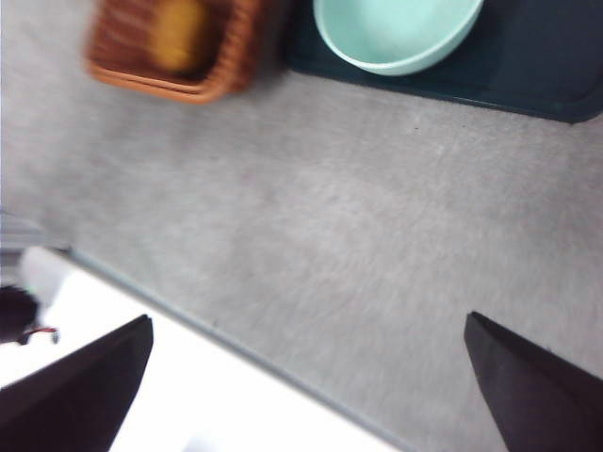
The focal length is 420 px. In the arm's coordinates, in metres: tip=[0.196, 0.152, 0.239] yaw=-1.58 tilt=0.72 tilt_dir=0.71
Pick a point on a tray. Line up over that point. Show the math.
Tray: pixel (546, 66)
Where the gripper would land: (454, 305)
Error right in the picture: about 0.067 m
Error up in the picture: about 0.164 m
Picture right, in the arm's axes = (cos(yaw), sin(yaw)) = (cos(-1.58), sin(-1.58)) = (-0.009, -1.000)
Picture up, in the arm's axes = (-sin(yaw), cos(yaw)) = (1.000, -0.009)
Move = error right * picture right + error up * picture up = 0.067 * (-0.009, -1.000) + 0.164 * (1.000, -0.009) = (0.163, -0.068) m
Goal = tip + move = (0.196, 0.152) + (0.163, -0.068) = (0.359, 0.084) m
Length of the move = sqrt(0.163^2 + (-0.068)^2) = 0.177 m
Lined up before moving (within 0.02 m)? 0.177 >= 0.02, so no
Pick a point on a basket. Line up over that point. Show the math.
Basket: pixel (227, 66)
Where the gripper would land: (454, 305)
Error right in the picture: about -0.157 m
Error up in the picture: about 0.189 m
Picture right, in the arm's axes = (cos(yaw), sin(yaw)) = (cos(-1.58), sin(-1.58)) = (-0.009, -1.000)
Picture up, in the arm's axes = (-sin(yaw), cos(yaw)) = (1.000, -0.009)
Move = error right * picture right + error up * picture up = -0.157 * (-0.009, -1.000) + 0.189 * (1.000, -0.009) = (0.190, 0.155) m
Goal = tip + move = (0.196, 0.152) + (0.190, 0.155) = (0.386, 0.307) m
Length of the move = sqrt(0.190^2 + 0.155^2) = 0.245 m
Lined up before moving (within 0.02 m)? 0.245 >= 0.02, so no
